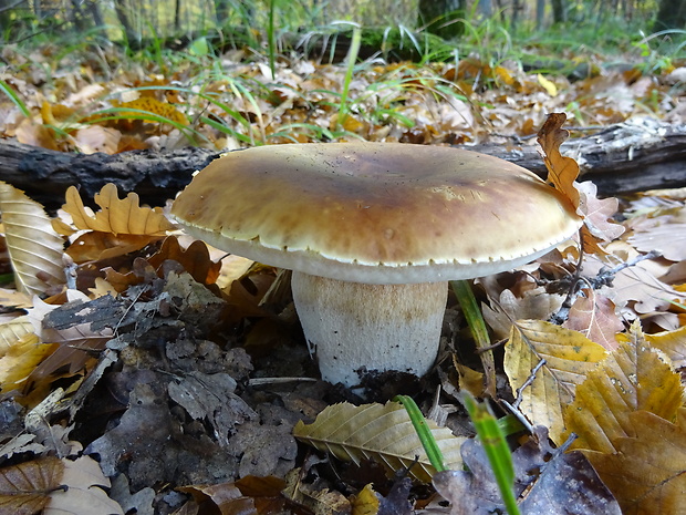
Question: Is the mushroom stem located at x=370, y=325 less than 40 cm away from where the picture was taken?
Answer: Yes.

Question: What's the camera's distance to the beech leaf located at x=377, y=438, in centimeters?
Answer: Approximately 24.4 cm.

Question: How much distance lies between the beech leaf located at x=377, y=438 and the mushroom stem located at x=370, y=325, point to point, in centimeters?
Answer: Approximately 5.6 cm.

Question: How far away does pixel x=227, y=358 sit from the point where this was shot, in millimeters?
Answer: Approximately 276 mm.

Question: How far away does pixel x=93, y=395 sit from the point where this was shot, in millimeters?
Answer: Approximately 256 mm.

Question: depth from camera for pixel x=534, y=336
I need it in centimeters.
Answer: Approximately 27.9 cm.

